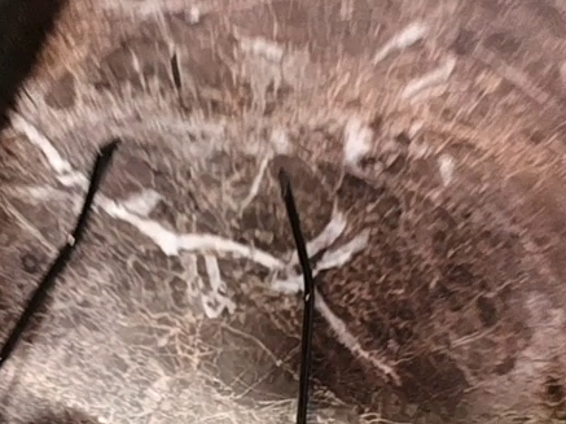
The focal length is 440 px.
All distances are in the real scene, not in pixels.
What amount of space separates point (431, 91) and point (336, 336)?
0.087m

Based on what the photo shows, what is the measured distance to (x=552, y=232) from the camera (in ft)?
0.434

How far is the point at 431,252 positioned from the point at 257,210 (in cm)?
5.8

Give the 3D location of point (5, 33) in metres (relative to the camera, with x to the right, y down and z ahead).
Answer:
(-0.102, -0.069, 0.135)

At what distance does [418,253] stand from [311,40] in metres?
0.080

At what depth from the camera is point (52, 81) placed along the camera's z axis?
6.23 inches

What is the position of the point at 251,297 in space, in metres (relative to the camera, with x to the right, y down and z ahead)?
(-0.010, 0.028, 0.141)

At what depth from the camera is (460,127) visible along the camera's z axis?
13.9 centimetres

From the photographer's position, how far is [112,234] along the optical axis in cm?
14.9

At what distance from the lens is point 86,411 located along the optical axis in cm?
14.3

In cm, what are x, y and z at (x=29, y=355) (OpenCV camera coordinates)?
(-9.9, 5.6, 14.8)

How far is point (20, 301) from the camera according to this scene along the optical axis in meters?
0.150

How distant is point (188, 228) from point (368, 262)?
0.060 m

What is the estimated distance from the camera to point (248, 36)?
0.150m

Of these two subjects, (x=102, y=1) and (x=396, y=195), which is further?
(x=102, y=1)

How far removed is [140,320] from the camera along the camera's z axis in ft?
0.473

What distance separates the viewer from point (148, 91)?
6.01 inches

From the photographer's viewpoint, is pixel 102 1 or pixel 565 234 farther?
pixel 102 1

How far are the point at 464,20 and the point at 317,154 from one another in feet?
0.246

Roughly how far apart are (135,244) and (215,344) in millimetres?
44
